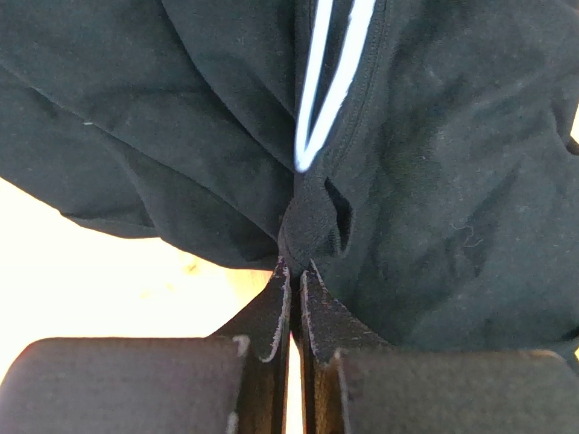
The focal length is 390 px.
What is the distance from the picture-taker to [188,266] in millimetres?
240

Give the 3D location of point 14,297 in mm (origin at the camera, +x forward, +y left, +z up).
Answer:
(258, 180, -53)

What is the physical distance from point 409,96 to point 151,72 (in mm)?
115

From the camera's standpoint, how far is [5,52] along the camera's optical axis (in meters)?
0.150

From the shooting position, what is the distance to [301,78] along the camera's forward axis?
16.0 cm

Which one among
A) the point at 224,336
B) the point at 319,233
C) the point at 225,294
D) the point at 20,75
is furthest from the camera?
the point at 225,294

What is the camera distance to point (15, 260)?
251 mm

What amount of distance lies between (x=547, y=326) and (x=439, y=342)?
5.2cm

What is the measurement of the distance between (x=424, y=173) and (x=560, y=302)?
89 mm

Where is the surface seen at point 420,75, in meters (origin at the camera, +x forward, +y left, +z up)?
(0.177, -0.060, 0.064)

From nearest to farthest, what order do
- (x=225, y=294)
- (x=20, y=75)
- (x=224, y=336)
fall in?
(x=224, y=336) → (x=20, y=75) → (x=225, y=294)

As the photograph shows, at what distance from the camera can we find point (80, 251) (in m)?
0.245

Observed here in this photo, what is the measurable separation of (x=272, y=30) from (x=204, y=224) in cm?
9.5

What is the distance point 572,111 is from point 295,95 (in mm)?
131

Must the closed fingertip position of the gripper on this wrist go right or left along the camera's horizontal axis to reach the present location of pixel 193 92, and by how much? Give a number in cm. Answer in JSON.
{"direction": "left", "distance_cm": 4.7}

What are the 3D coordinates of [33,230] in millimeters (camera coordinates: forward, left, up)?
(245, 159, -8)

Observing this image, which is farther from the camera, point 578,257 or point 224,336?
point 578,257

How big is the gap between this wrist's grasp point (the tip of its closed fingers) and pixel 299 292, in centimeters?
3.1

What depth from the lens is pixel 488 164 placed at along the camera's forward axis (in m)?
0.172

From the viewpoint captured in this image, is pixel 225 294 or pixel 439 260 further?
pixel 225 294

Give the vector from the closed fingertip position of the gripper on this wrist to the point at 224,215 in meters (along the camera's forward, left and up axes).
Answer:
(0.051, 0.036, 0.021)

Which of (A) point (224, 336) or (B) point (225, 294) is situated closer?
(A) point (224, 336)

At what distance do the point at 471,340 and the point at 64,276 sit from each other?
240 millimetres

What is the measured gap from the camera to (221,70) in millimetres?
166

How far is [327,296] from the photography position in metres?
0.107

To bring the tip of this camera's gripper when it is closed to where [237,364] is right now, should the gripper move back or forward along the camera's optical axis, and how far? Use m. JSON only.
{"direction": "back", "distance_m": 0.114}

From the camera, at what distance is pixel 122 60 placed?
16.1cm
